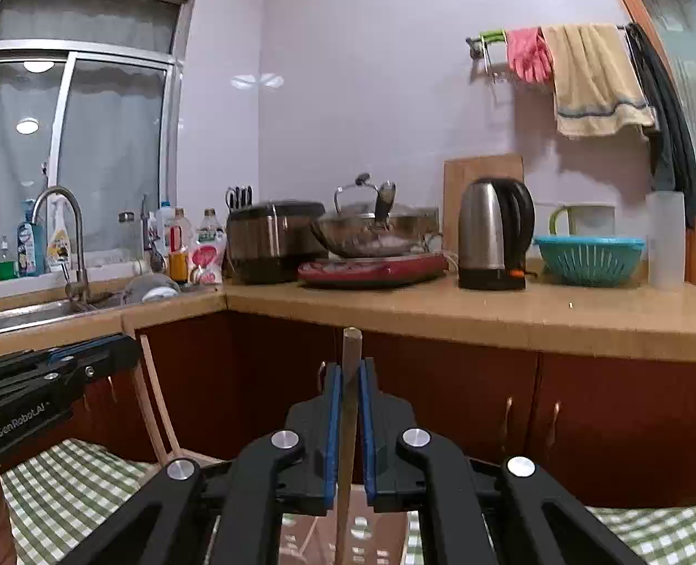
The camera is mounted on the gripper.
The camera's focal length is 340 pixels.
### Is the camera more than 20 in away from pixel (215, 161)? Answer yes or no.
Yes.

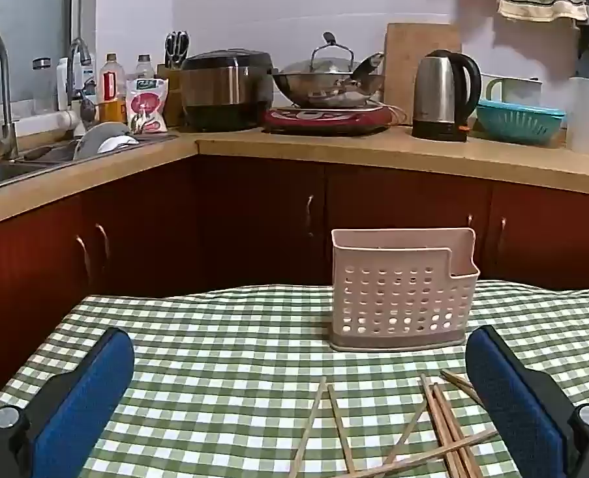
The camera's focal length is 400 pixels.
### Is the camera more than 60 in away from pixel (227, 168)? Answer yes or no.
No.

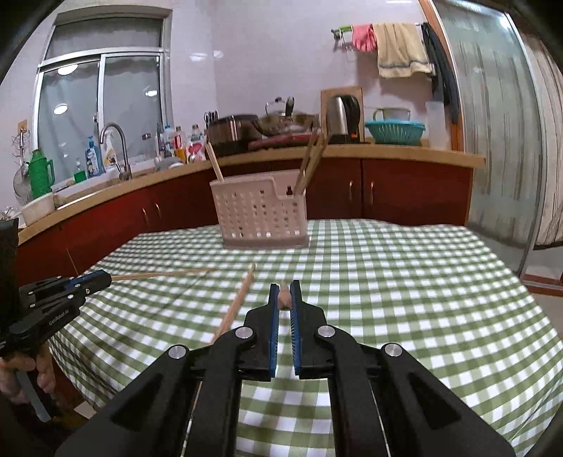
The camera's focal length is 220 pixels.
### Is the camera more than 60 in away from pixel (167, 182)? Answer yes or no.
No.

